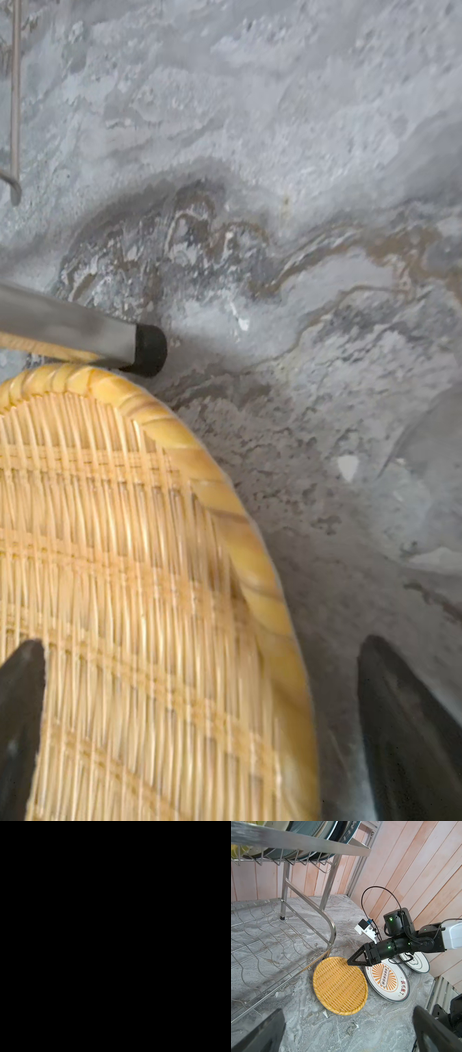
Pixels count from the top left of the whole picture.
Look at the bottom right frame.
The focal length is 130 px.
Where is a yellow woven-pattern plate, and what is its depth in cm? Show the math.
Pixel: (340, 985)
Edges: (315, 969), (365, 1003)
Span in the image = sqrt((365 - 315)^2 + (1003 - 969)^2) = 60 px
Actual span: about 17.5 cm
Distance from the camera = focal length * actual span / span in the image = 130 * 17.5 / 60 = 37.9 cm
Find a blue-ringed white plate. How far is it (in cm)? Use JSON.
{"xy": [417, 962], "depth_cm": 67.3}
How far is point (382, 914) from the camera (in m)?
0.829
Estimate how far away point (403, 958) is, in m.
0.612
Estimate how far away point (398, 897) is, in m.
0.741
